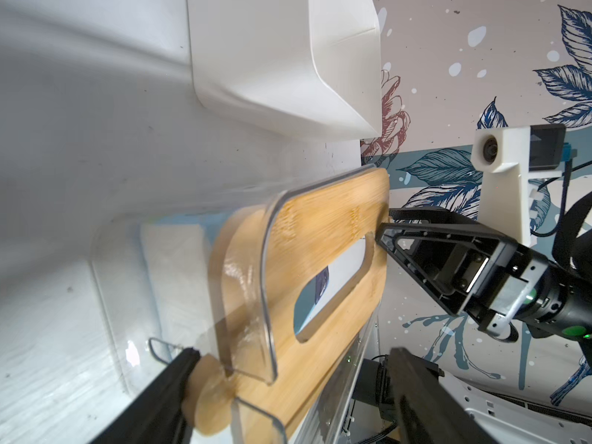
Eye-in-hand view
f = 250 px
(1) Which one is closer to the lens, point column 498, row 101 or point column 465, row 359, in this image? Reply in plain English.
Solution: Between point column 498, row 101 and point column 465, row 359, the lens is nearest to point column 498, row 101.
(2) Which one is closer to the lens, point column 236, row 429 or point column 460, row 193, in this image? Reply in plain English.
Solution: Between point column 236, row 429 and point column 460, row 193, the lens is nearest to point column 236, row 429.
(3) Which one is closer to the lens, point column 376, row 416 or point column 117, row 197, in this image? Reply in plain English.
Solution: Between point column 376, row 416 and point column 117, row 197, the lens is nearest to point column 117, row 197.
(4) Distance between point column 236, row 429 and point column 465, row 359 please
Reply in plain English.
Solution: The distance from point column 236, row 429 to point column 465, row 359 is 32 in.
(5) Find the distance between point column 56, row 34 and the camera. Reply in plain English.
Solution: By my estimate, point column 56, row 34 is 4 in from the camera.
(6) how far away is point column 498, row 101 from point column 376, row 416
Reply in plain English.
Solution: In the real scene, point column 376, row 416 and point column 498, row 101 are separated by 24 in, point to point.
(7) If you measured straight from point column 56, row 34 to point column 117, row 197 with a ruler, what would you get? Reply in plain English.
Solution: Point column 117, row 197 lies at a distance from point column 56, row 34 of about 3 in.
